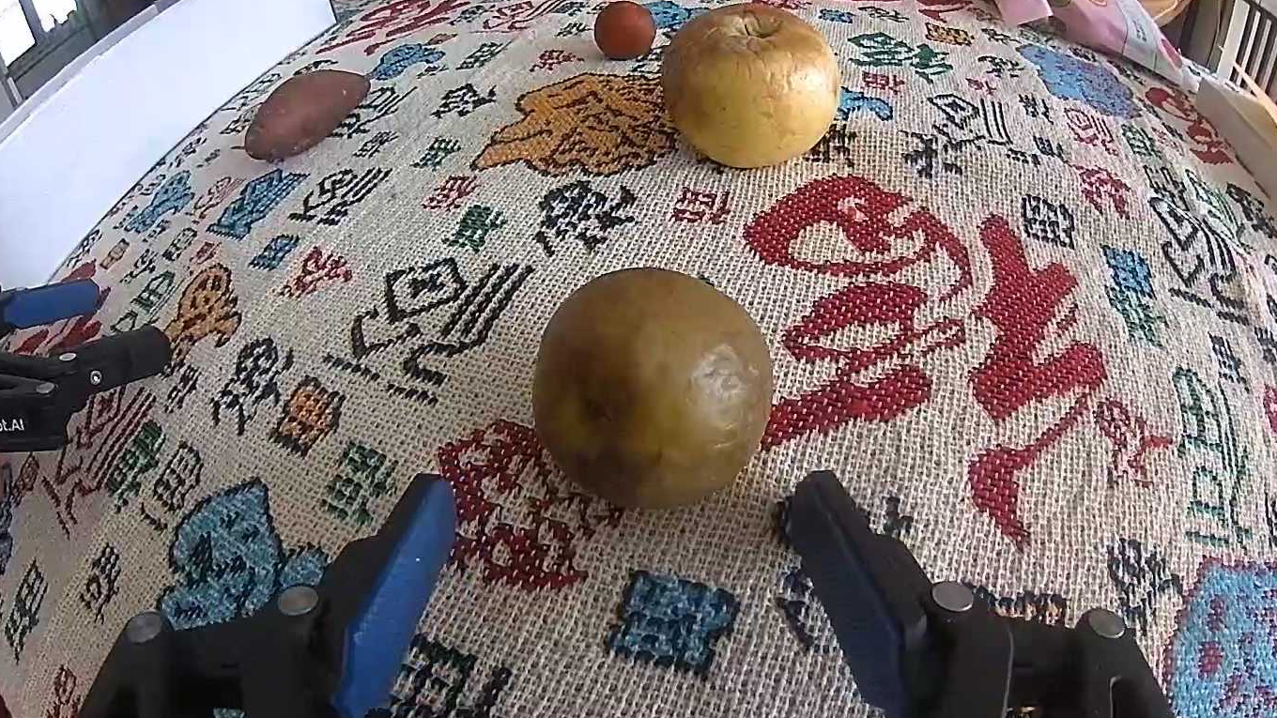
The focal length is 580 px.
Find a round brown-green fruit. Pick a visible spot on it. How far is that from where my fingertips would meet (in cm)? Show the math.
Where the fingertips would meet: pixel (624, 490), depth ≈ 12.9 cm
Round brown-green fruit: pixel (652, 386), depth ≈ 9.8 cm
Forward = object depth - fingertip depth = 9.8 - 12.9 = -3.1 cm
Right of the fingertips ≈ 0.4 cm
Down from the fingertips ≈ -2.7 cm
Distance = √(forward² + right² + down²) = √((-3.1)² + 0.4² + (-2.7)²) = 4.1 cm
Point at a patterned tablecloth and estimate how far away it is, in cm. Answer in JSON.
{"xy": [988, 531], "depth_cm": 10.8}
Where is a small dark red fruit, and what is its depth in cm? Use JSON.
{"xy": [623, 31], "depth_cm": 26.6}
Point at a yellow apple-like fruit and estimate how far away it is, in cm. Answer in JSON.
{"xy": [750, 85], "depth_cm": 16.9}
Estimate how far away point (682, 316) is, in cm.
10.3
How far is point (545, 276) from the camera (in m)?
0.178
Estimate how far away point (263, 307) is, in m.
0.185
